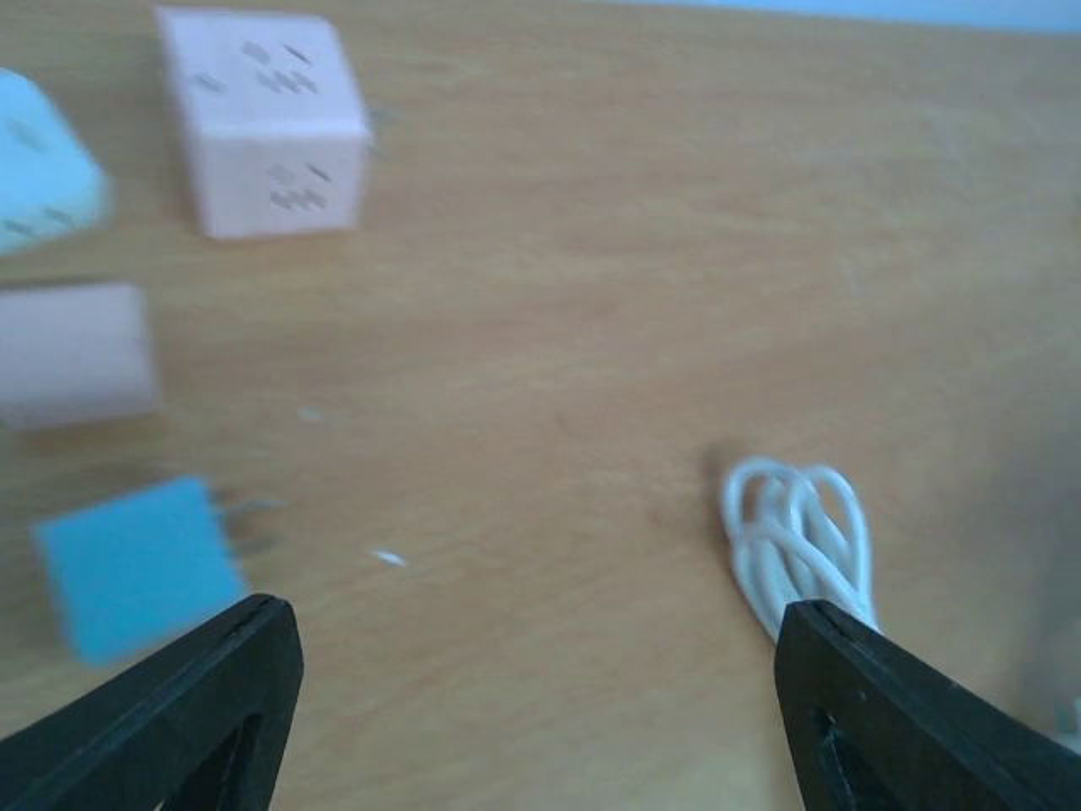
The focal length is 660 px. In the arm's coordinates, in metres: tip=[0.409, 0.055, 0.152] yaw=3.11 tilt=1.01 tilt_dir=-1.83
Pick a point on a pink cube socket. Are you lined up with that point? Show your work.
Pink cube socket: pixel (76, 353)
Spot straight below the gripper: (395, 710)
Error right in the picture ≈ -0.112 m
Error up in the picture ≈ 0.092 m
Picture right, in the arm's axes = (cos(yaw), sin(yaw)) = (cos(3.11), sin(3.11)) = (-1.000, 0.032)
Picture up, in the arm's axes = (-sin(yaw), cos(yaw)) = (-0.032, -1.000)
Move = error right * picture right + error up * picture up = -0.112 * (-1.000, 0.032) + 0.092 * (-0.032, -1.000) = (0.109, -0.096) m
New position = tip + move = (0.409, 0.055) + (0.109, -0.096) = (0.518, -0.041) m
Length of the move = sqrt(0.109^2 + (-0.096)^2) = 0.145 m
Lined up (within 0.02 m)? 0.145 >= 0.02, so no
